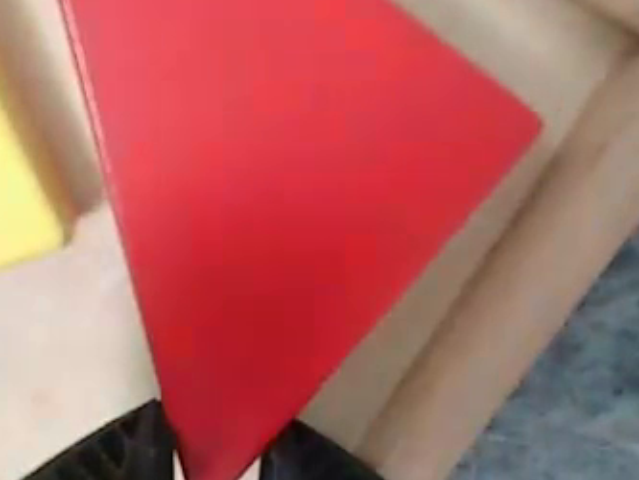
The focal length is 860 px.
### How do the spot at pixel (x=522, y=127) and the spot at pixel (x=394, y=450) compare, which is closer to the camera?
The spot at pixel (x=522, y=127) sits closer.

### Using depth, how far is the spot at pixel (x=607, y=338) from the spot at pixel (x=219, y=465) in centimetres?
Best guess: 5.5 cm.

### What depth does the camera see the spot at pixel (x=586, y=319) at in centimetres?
Around 11.8 cm.

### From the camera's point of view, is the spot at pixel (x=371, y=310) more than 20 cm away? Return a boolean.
false

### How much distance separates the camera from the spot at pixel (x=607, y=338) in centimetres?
Its depth is about 11.9 cm.

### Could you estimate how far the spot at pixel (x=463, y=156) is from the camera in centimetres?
About 10.2 cm.

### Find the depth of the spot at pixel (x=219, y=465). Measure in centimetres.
About 11.6 cm from the camera.

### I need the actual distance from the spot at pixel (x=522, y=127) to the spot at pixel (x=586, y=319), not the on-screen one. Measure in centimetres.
Estimated: 3.1 cm.

